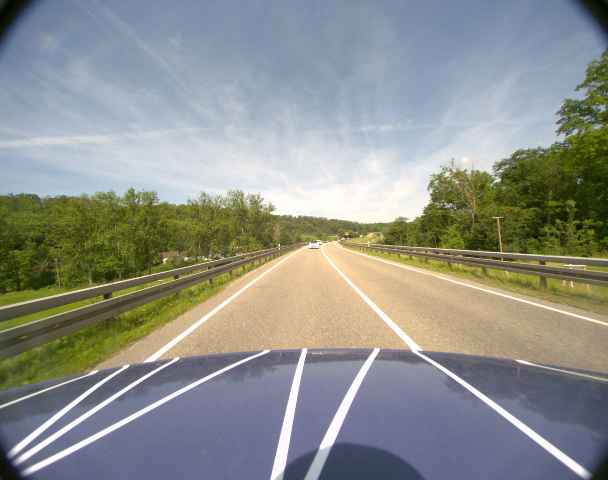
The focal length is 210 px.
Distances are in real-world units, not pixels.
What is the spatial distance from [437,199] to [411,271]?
39521 mm

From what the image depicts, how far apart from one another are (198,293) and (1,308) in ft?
196

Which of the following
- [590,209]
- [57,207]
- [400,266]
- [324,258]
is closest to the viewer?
[400,266]

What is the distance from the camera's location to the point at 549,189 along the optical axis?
80.9 ft

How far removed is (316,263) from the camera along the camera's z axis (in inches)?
611

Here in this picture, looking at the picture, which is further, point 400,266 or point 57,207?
point 57,207

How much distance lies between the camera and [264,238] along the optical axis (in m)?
66.4

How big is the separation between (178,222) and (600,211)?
71.9 meters

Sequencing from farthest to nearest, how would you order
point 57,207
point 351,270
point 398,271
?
point 57,207
point 351,270
point 398,271

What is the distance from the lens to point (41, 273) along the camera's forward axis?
2321 inches

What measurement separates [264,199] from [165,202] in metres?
26.6

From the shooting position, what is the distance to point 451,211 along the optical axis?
4312cm

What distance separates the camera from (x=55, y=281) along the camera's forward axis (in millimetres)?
60086

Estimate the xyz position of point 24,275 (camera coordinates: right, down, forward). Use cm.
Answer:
(-7656, 889, 5826)

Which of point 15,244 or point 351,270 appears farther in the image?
point 15,244

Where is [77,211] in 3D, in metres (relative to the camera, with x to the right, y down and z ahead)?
(-56.70, -7.68, 53.29)

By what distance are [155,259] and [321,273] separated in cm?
6148

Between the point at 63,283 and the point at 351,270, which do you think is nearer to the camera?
the point at 351,270

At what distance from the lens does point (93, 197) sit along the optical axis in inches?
2020

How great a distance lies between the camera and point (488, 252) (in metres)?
31.0

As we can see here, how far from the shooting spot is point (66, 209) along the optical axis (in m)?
53.0

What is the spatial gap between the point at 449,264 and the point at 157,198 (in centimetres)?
6888

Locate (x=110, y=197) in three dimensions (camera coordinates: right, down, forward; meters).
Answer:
(-48.28, -11.15, 52.89)
